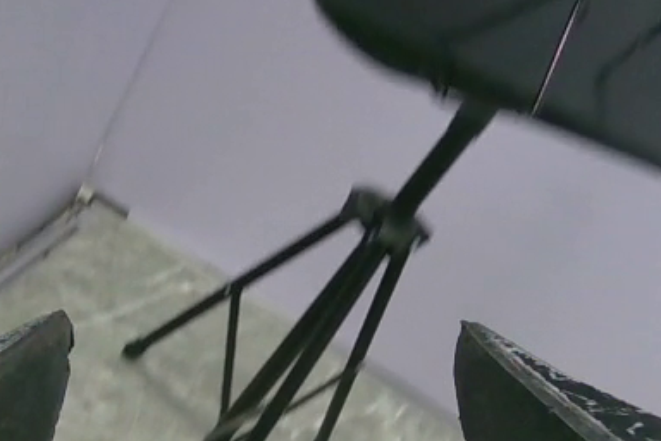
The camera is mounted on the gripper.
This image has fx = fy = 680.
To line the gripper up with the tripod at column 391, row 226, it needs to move 0.074 meters right.
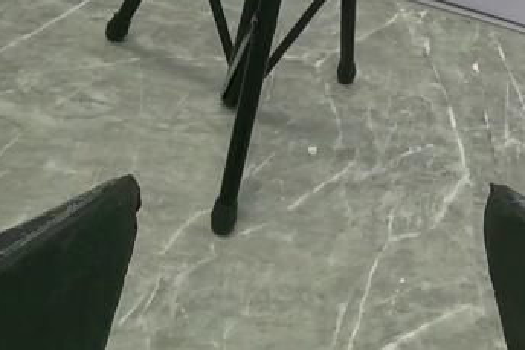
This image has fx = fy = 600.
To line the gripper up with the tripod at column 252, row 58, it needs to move 0.048 meters left.
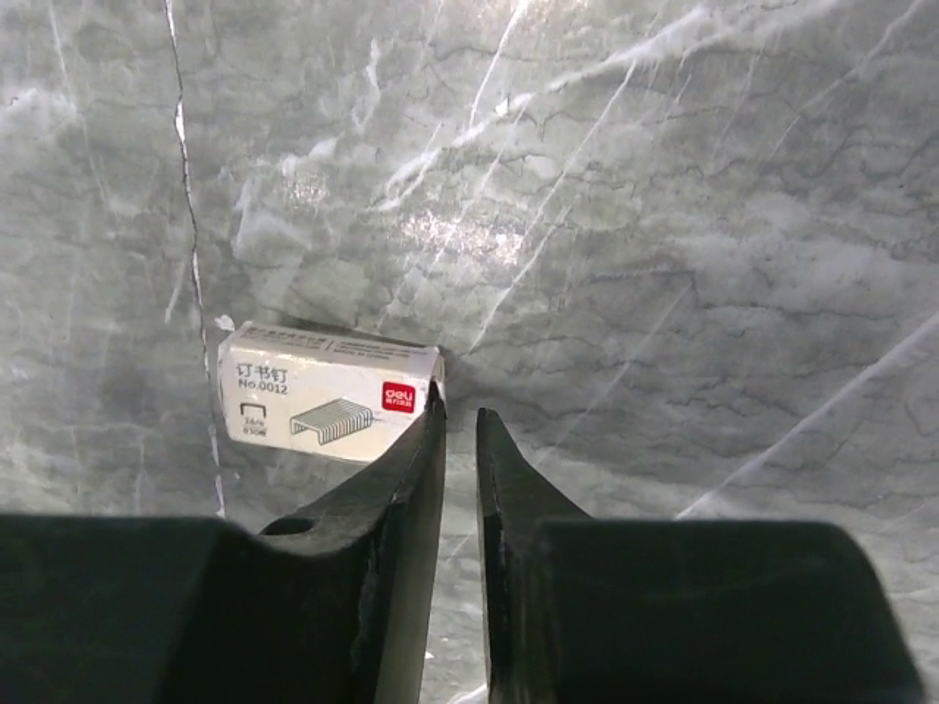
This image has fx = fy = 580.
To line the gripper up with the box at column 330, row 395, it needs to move 0.033 meters left.
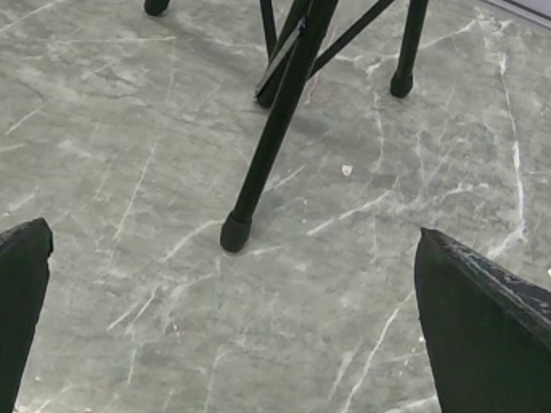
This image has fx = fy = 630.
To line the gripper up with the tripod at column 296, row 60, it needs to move 0.025 meters right.
